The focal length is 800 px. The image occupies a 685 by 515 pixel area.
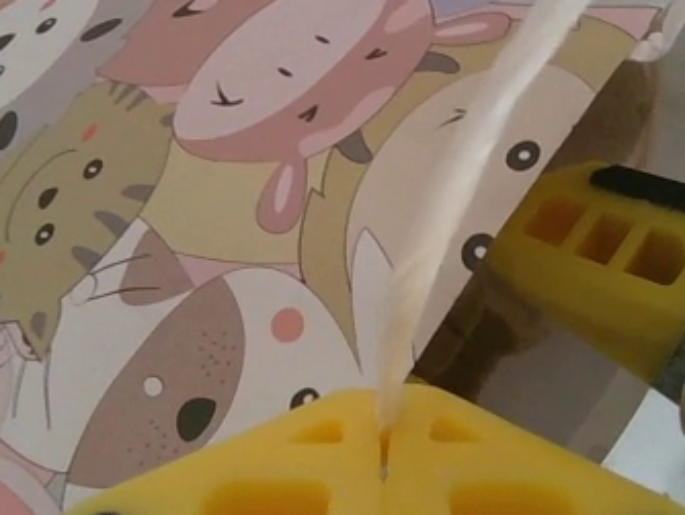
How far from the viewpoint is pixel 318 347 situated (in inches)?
5.10

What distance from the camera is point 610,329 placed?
0.15 metres

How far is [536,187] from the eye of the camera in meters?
0.17

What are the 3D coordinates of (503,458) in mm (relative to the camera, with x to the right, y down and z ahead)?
(15, 19, 75)

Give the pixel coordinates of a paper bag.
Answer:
(138, 107)

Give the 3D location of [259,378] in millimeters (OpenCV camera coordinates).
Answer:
(-13, 19, 132)

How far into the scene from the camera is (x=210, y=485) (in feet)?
0.24

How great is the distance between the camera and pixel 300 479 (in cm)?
7.3

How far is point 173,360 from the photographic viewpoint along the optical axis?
142 mm

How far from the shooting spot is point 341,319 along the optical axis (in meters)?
0.13

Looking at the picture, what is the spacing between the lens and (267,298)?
0.14 m
